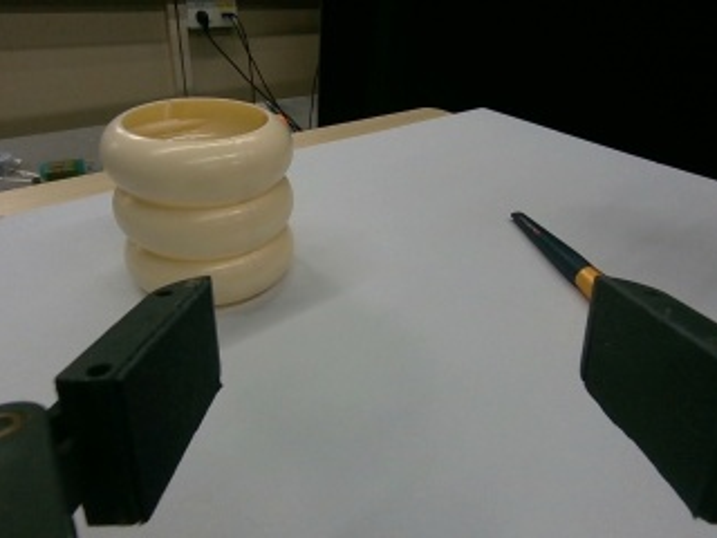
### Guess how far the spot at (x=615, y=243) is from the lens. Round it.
Depth: 16 inches.

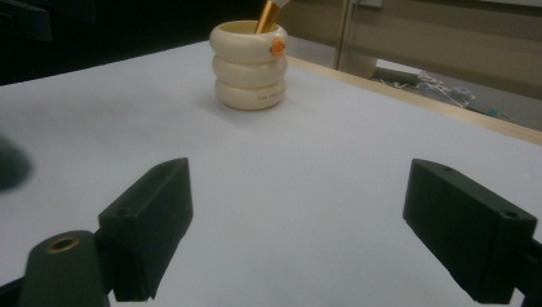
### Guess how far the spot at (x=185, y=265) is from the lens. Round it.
Depth: 8 inches.

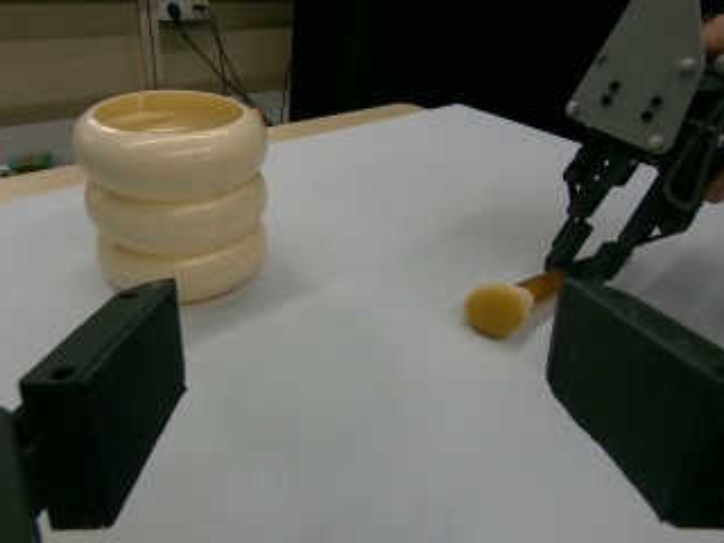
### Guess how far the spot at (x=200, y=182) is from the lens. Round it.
Depth: 9 inches.

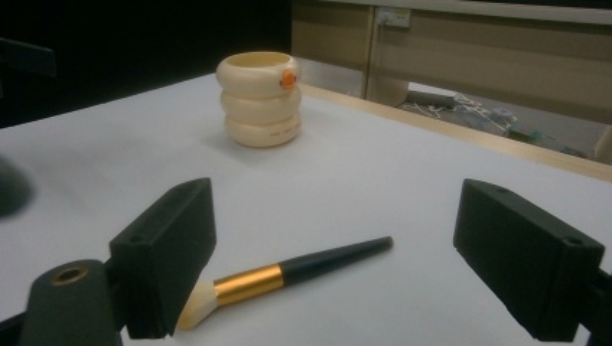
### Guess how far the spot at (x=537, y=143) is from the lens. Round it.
Depth: 67 inches.

